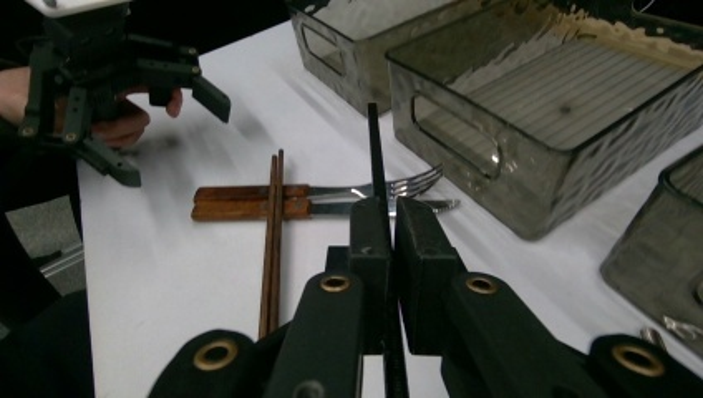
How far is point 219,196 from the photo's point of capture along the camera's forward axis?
29.0cm

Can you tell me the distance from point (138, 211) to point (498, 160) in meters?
0.292

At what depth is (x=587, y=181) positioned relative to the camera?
208 mm

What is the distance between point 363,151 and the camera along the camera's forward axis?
31.4 centimetres

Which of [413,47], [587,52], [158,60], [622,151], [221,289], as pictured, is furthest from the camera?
[587,52]

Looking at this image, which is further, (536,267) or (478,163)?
(478,163)

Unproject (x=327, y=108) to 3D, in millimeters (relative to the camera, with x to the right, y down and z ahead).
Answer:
(-24, -92, 367)

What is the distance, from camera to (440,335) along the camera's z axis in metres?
0.076

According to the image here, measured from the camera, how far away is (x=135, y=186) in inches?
9.77

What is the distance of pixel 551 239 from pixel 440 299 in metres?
0.188

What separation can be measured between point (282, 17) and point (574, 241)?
55.9 cm

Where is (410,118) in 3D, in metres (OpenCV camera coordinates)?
(0.045, -0.062, 0.276)

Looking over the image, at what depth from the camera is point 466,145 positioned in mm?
253

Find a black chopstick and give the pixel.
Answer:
(373,141)

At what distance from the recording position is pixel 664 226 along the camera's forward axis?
0.157m

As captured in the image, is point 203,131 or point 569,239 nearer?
point 569,239

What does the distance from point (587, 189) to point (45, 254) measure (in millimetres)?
1482

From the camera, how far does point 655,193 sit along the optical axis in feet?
0.506
